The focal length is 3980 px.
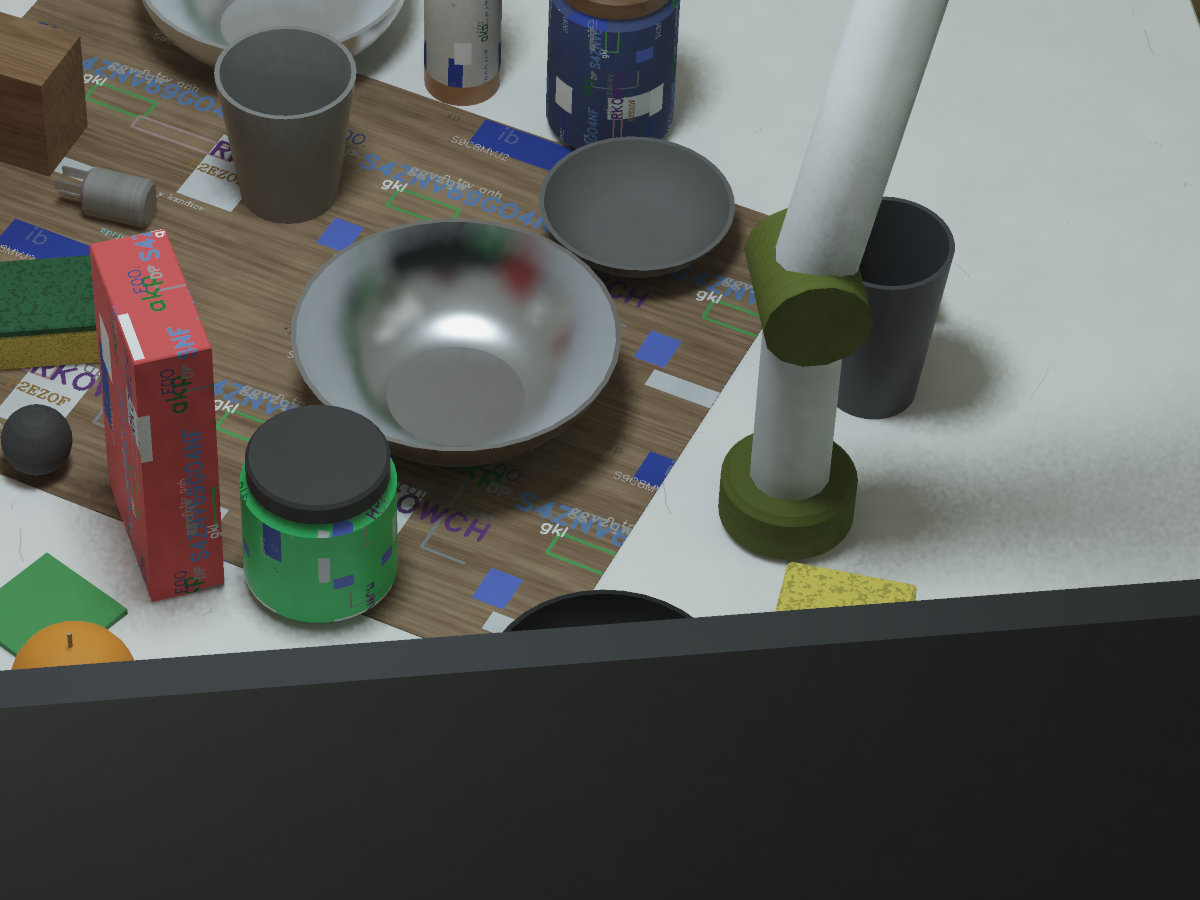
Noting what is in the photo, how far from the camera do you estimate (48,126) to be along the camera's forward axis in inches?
93.67

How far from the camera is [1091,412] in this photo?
7.534 feet

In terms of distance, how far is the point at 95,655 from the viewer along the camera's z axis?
6.780ft

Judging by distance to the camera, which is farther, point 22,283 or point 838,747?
point 22,283

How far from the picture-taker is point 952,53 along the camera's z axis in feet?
8.239

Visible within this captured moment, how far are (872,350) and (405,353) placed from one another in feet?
0.898

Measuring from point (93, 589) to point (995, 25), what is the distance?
2.383 feet

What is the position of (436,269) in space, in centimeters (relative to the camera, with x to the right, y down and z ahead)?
(-9.5, -10.5, 231.5)

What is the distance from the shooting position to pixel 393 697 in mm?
1636

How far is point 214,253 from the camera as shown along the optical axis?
2.363 m

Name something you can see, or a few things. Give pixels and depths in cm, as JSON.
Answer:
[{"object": "jar", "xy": [319, 514], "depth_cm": 210.0}, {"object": "bowl", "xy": [457, 338], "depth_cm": 231.3}]

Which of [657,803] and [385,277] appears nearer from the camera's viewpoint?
[657,803]

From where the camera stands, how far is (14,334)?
2269 mm

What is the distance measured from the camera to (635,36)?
2.358 meters

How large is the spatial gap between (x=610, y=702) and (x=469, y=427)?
0.625 m

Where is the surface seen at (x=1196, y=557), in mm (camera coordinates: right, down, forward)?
(333, 60, 2221)

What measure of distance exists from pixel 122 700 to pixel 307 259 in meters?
0.777
